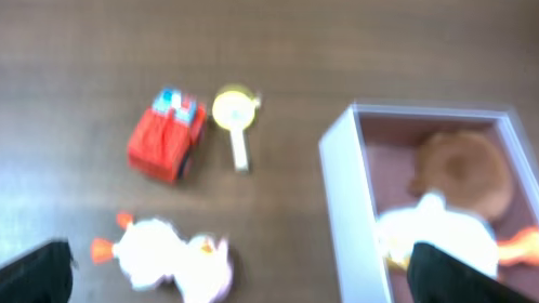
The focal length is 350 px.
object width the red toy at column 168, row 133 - 6 cm.
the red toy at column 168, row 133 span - 9 cm.
